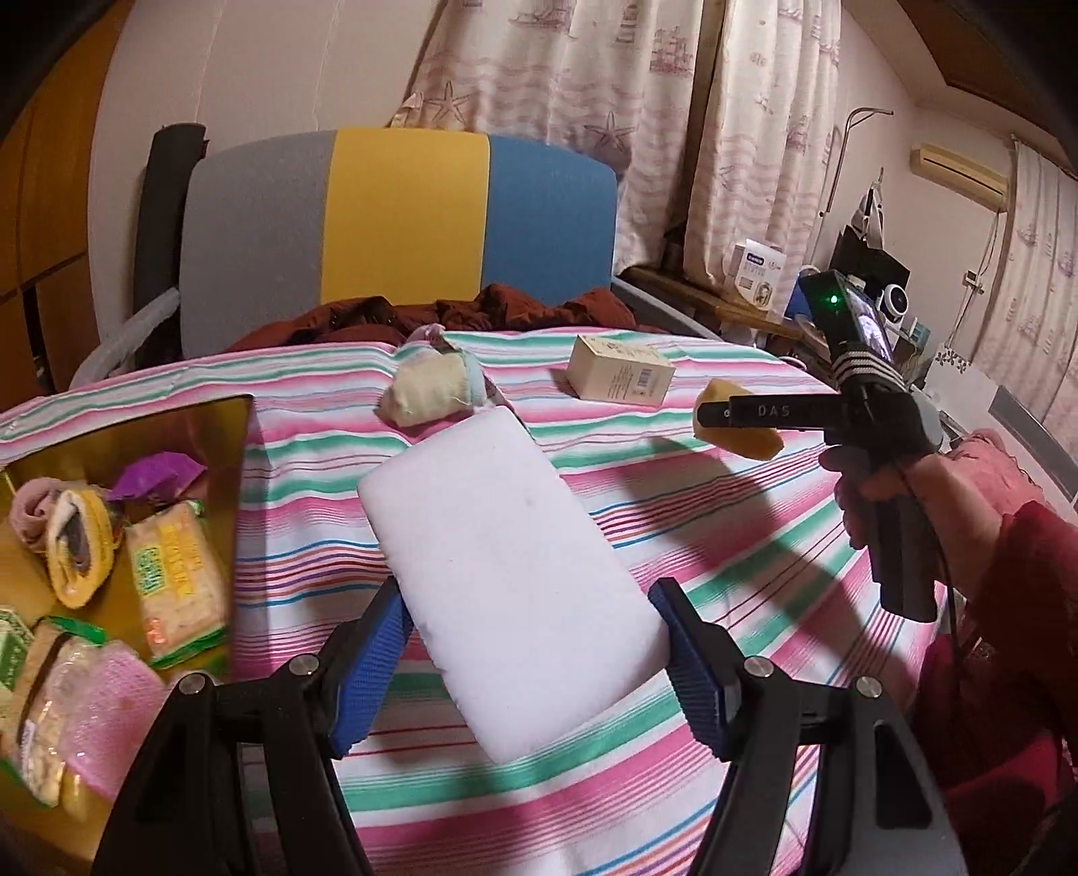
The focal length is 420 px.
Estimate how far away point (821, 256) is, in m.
1.62
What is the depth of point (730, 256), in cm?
104.3
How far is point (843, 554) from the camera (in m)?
0.27
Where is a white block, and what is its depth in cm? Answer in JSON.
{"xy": [529, 616], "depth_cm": 9.9}
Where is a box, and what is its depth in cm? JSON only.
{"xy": [604, 369], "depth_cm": 37.9}
